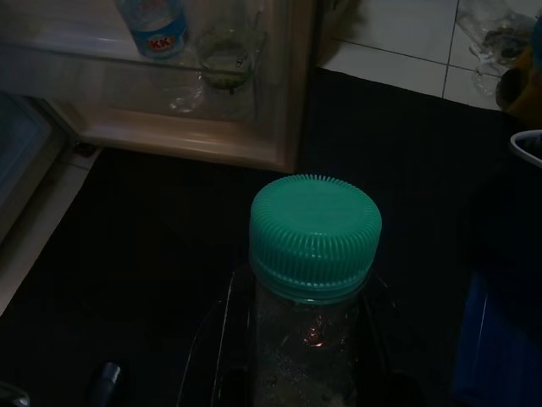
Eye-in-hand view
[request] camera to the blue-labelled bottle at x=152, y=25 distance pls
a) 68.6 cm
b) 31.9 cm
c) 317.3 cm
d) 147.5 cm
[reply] b
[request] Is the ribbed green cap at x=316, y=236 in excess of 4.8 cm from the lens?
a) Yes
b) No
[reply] a
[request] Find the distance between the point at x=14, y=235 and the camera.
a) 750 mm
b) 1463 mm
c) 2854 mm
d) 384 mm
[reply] a
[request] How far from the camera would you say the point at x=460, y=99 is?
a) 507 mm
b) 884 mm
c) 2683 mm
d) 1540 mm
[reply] b
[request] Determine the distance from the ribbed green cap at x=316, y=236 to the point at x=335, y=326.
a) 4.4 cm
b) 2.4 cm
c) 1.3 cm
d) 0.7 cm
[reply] b
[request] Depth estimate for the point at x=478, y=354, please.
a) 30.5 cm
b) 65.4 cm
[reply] b
